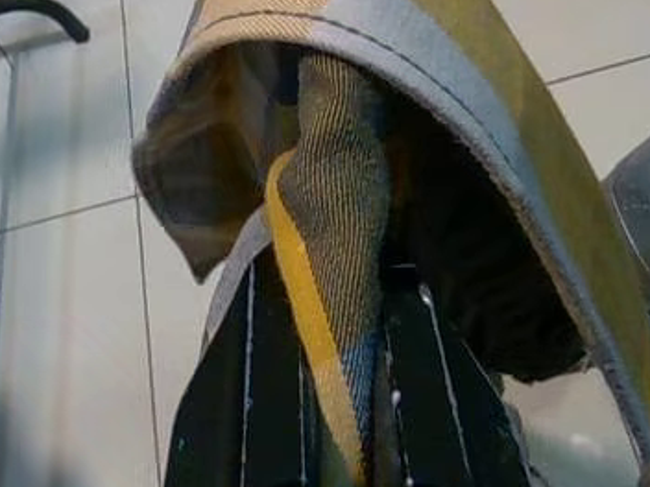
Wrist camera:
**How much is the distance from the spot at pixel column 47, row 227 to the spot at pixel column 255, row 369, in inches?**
45.1 inches.

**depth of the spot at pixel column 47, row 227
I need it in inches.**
44.8 inches.

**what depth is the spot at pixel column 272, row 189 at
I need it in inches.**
3.4 inches.

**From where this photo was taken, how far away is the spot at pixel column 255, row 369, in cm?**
7.4 centimetres.

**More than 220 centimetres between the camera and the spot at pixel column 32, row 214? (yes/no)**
No.

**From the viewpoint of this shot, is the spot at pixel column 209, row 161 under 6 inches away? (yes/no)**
Yes.

